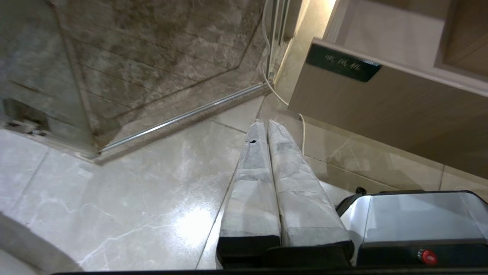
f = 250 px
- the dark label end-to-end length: 4 inches
